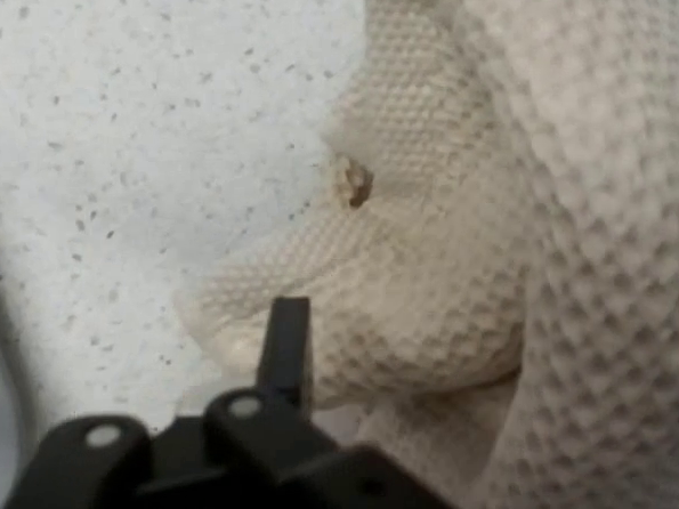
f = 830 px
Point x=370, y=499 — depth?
~8.9 cm
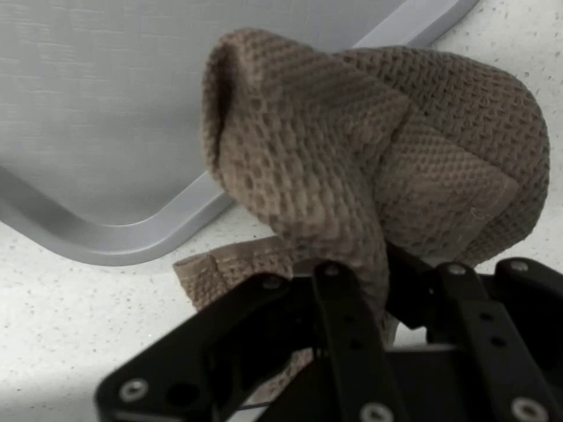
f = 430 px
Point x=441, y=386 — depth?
~8.6 cm
